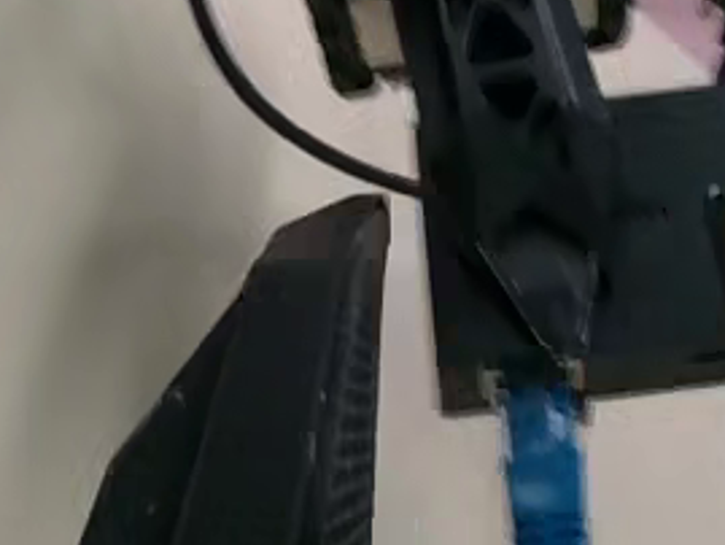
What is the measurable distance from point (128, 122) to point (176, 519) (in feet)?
0.860

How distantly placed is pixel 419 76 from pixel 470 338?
0.041 meters

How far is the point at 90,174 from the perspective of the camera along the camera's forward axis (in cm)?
29.5

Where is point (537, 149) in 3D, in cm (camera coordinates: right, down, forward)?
(2.2, -1.6, 13.4)

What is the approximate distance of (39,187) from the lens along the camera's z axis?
28.2 cm

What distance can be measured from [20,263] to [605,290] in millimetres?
173

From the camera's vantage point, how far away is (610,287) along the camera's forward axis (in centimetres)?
13.7

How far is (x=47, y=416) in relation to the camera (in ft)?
0.817

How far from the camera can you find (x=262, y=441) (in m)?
0.067

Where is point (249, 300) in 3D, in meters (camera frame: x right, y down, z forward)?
(-0.008, 0.002, 0.078)

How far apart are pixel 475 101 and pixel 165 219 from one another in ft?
0.595

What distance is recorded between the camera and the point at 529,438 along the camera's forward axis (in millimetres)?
124

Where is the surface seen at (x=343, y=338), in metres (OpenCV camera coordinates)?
(-0.001, 0.004, 0.075)

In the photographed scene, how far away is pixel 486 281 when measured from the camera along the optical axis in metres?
0.132

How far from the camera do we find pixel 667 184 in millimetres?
148

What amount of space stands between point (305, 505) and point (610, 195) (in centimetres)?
8.8

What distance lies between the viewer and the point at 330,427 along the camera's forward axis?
69 millimetres
